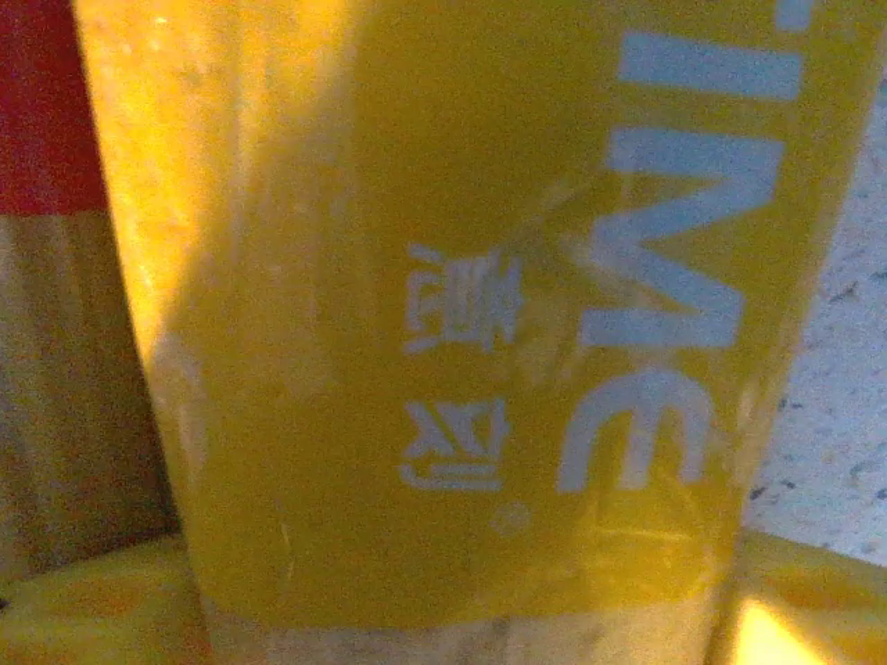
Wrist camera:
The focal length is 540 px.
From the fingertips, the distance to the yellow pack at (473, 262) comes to 62 mm.
